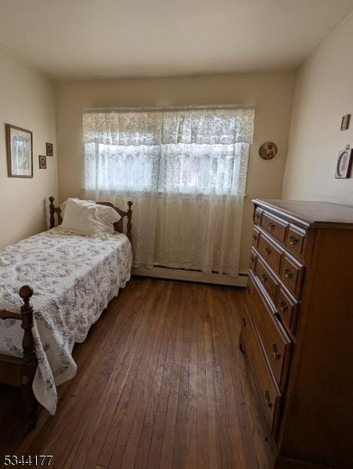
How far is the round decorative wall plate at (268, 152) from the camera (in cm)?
281.1
